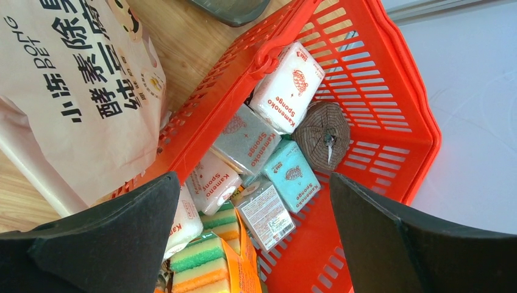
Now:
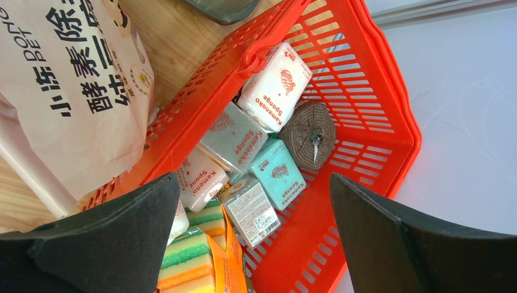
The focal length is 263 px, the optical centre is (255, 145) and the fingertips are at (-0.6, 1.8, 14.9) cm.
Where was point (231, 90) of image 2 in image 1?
[243, 92]
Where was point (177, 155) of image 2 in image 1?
[190, 159]
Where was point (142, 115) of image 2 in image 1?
[155, 119]
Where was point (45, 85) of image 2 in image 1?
[55, 91]
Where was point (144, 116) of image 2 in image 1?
[156, 119]
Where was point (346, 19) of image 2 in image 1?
[360, 16]
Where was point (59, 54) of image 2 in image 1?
[67, 61]
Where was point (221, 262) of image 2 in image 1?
[236, 266]
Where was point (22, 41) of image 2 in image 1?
[32, 49]
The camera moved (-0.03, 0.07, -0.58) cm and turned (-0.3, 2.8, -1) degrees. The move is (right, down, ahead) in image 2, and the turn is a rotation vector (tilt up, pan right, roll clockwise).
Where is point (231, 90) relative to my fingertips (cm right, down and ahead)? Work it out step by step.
Match in image 1: (243, 92)
Lens distortion: small
Corrected for the turn = (243, 92) rotated by (0.3, -2.8, 1) degrees = (231, 90)
Disparity in x = 231 - 231 = 0 px, too small to triangulate
Depth by eye: about 22.3 cm
Right of the camera = (x - centre x) * depth / focal length = (231 - 255) * 22.3 / 263 = -2.0 cm
Down from the camera = (y - centre y) * depth / focal length = (90 - 145) * 22.3 / 263 = -4.7 cm
From the fingertips = (right, down, depth) - fingertips = (-2.0, -4.7, 22.3) - (-0.6, 1.8, 14.9) = (-1.4, -6.5, 7.4) cm
Would the fingertips close on that exact spot? no
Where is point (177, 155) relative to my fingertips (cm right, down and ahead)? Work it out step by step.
Match in image 1: (190, 159)
Lens distortion: small
Corrected for the turn = (190, 159) rotated by (0.3, -2.8, 1) degrees = (176, 157)
Disparity in y = 157 - 155 = 2 px, too small to triangulate
Depth by eye: about 20.8 cm
Right of the camera = (x - centre x) * depth / focal length = (177 - 255) * 20.8 / 263 = -6.2 cm
Down from the camera = (y - centre y) * depth / focal length = (155 - 145) * 20.8 / 263 = 0.8 cm
From the fingertips = (right, down, depth) - fingertips = (-6.2, 0.8, 20.8) - (-0.6, 1.8, 14.9) = (-5.6, -1.0, 5.9) cm
Would the fingertips close on that exact spot? no
